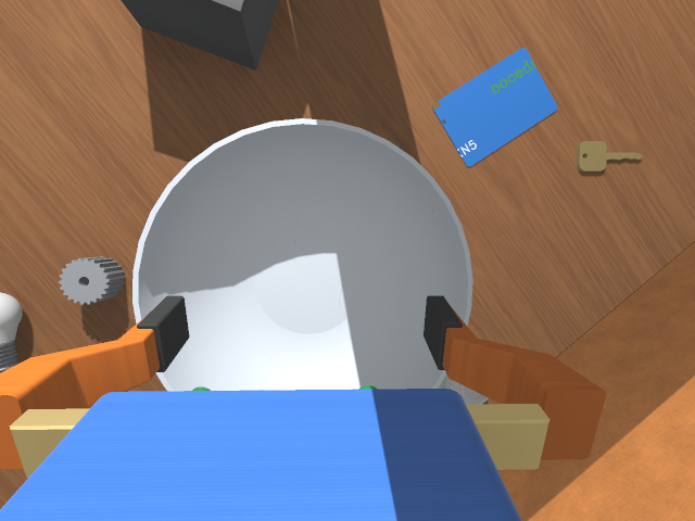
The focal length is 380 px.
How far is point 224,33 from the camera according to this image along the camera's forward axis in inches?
8.80

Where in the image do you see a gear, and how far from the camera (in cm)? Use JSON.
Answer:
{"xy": [91, 279], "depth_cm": 23.6}

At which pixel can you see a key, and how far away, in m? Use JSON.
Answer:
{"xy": [598, 155], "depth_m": 0.293}

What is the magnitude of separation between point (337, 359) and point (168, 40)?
0.813ft

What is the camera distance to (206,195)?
23.0cm

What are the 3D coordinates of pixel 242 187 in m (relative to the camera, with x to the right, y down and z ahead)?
(-0.067, -0.047, 0.242)

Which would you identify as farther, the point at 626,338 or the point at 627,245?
the point at 626,338

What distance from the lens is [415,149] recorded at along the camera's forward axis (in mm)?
279

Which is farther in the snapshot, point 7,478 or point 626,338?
point 626,338

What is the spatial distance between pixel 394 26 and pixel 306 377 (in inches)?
10.18

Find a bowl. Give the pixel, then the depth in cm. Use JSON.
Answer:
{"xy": [303, 262], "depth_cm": 26.9}

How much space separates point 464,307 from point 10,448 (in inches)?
8.10

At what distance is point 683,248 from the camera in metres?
0.31

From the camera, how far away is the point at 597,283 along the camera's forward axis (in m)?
0.30

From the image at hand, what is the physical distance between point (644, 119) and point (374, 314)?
265 millimetres

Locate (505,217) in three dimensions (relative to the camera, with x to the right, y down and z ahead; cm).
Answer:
(12.2, -3.3, 29.0)

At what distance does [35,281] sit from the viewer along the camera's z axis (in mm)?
253

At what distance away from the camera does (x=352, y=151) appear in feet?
0.76

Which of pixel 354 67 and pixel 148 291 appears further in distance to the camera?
pixel 354 67

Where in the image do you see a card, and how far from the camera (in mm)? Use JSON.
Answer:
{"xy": [495, 106], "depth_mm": 284}

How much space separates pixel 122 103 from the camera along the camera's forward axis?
0.25 meters
